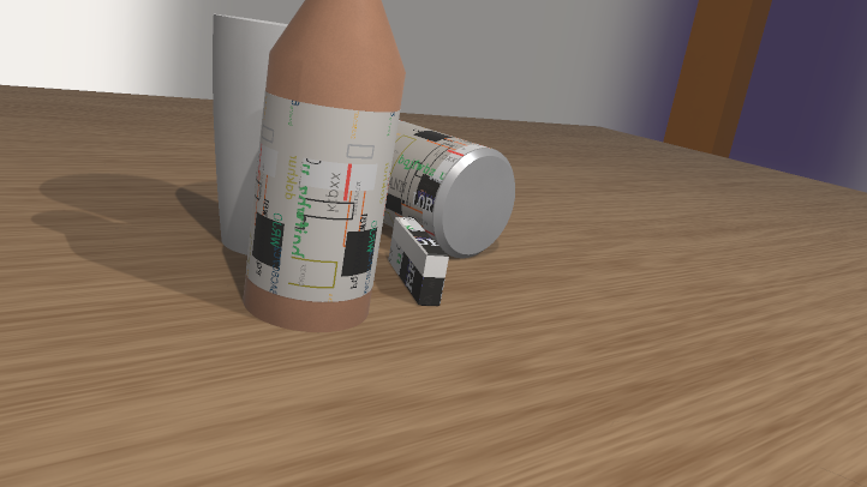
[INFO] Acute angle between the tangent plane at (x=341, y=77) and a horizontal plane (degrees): 90
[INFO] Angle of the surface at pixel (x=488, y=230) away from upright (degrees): 0
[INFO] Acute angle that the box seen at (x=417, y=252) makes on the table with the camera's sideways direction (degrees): 72
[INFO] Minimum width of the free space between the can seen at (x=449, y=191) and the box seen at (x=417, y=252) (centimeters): 1.1
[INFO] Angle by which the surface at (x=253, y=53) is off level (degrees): 87
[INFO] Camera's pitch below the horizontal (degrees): 17
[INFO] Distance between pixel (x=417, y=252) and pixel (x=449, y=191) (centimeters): 6.3
